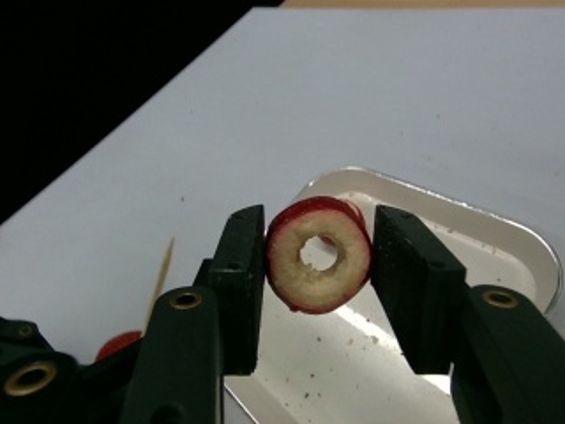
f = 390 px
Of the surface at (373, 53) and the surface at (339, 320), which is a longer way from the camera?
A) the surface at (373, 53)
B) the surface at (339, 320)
A) the surface at (373, 53)
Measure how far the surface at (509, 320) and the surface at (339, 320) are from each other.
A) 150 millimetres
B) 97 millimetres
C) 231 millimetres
A) 150 millimetres
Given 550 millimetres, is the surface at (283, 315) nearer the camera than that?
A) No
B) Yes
B) Yes
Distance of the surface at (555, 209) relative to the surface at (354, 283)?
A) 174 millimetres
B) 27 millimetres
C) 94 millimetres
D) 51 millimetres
A) 174 millimetres
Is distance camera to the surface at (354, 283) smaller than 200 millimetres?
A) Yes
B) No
A) Yes
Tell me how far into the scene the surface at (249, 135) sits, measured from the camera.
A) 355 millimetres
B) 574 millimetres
A) 355 millimetres
